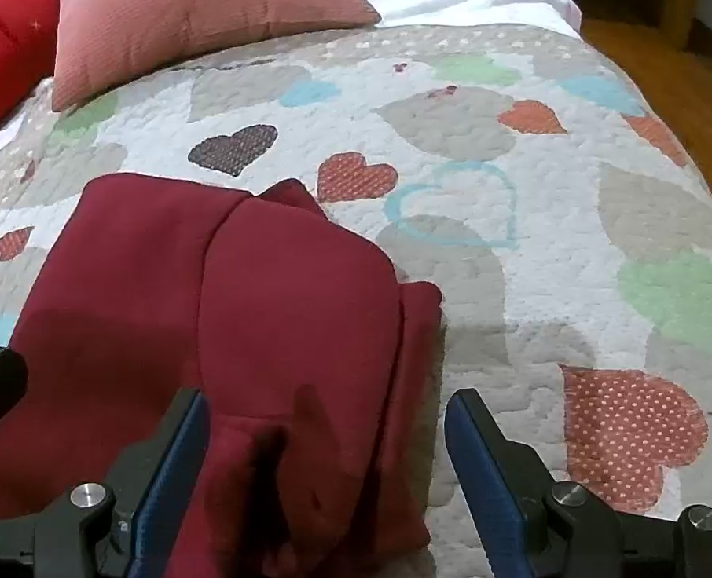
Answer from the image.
### how far is the wooden floor seen at <710, 159> from the surface at <688, 363> in real life
In inches, please. Return JSON.
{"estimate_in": 58.8}

### how far is the surface at <531, 203> from the surface at <44, 484> in real life
In inches, please. Return JSON.
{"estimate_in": 13.2}

### how far is the surface at <384, 268> from the surface at <284, 409> in real life
In inches, please. Return JSON.
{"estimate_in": 3.7}

